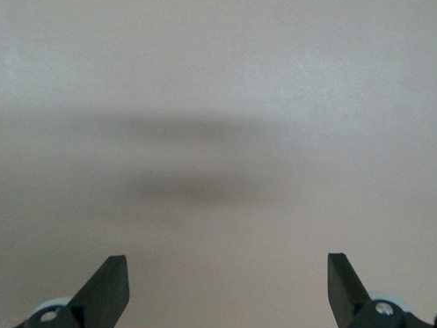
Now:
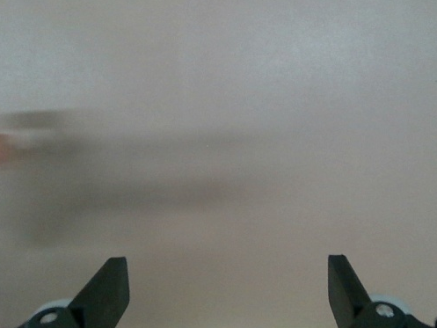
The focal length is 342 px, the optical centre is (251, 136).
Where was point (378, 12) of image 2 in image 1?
[392, 113]
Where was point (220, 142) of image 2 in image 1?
[164, 252]
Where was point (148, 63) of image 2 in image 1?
[81, 138]
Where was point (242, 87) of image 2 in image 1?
[202, 185]
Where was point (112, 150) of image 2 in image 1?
[19, 245]
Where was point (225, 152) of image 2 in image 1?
[169, 267]
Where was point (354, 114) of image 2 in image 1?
[346, 240]
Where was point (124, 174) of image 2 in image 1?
[30, 278]
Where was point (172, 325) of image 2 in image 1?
out of view
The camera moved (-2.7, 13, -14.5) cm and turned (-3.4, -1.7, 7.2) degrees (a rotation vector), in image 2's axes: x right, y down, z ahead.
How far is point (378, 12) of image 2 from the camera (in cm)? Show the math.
Same point in image 1: (392, 113)
Lens distortion: small
Corrected for the turn = (392, 113) rotated by (3.4, 1.7, -7.2) degrees = (400, 74)
Parallax in y = 74 - 12 = 62 px
Pixels from centre = 74 - 136 = -62 px
Depth = (focal length · move down - pixels from centre · move ahead) / parallax = (342 · 13 - (-62) · (-14.5)) / 62 = (4446 - 899) / 62 = 3547 / 62 = 57.2 cm
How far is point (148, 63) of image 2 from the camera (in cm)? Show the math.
Same point in image 1: (81, 138)
Lens distortion: small
Corrected for the turn = (81, 138) rotated by (3.4, 1.7, -7.2) degrees = (94, 138)
Parallax in y = 138 - 63 = 75 px
Pixels from centre = 138 - 136 = 2 px
Depth = (focal length · move down - pixels from centre · move ahead) / parallax = (342 · 13 - 2 · (-14.5)) / 75 = (4446 - (-29)) / 75 = 4475 / 75 = 59.7 cm
